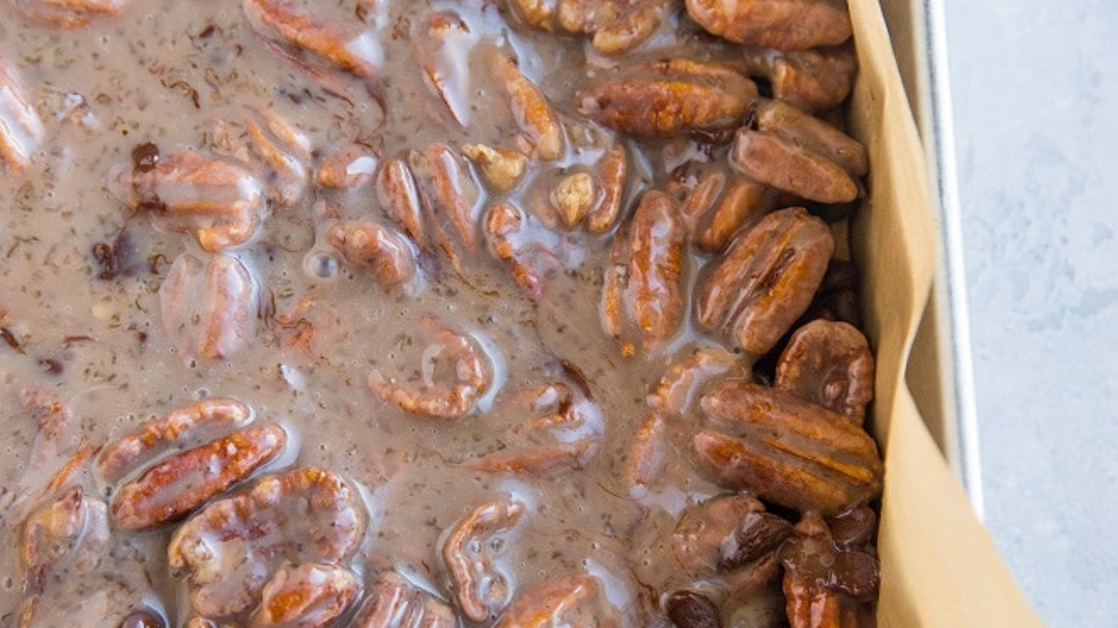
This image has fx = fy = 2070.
[request] Determine whether the whole pecan near 266,535 is narrower than 4.8 centimetres.
[reply] Yes.
[request] What is the real-world size of the whole pecan near 266,535 at its longest? Roughly is fine.
[reply] Roughly 3 centimetres.
[request] Camera-to-whole pecan near 266,535 range? Roughly is fine.
[reply] Roughly 33 centimetres.
